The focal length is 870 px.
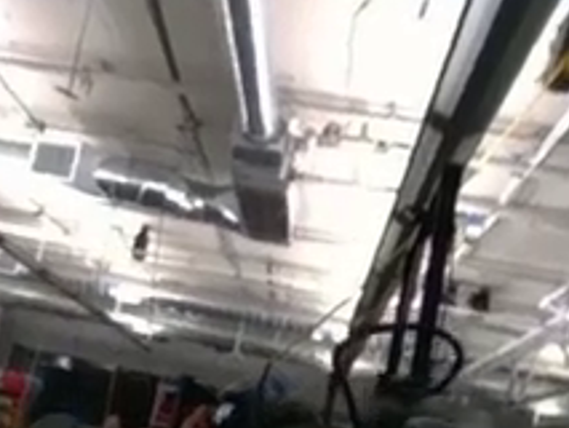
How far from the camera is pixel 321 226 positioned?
16.887 feet

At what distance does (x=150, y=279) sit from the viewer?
514.5 cm

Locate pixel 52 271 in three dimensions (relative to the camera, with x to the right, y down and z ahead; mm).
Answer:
(-1411, 346, 5110)

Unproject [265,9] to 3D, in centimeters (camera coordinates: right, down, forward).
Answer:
(-8.6, -77.4, 343.8)

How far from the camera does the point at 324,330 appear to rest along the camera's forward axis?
5.11m

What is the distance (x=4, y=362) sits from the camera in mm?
4877

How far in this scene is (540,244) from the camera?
4.88m

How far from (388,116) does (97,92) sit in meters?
1.44

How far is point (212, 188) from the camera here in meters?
4.99

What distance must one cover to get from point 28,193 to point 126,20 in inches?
69.07

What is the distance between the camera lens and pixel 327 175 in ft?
14.91

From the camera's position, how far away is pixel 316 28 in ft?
11.59

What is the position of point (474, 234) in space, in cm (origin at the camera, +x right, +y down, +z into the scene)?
(98.1, 11.9, 473.9)

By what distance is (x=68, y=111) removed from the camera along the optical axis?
459.1cm
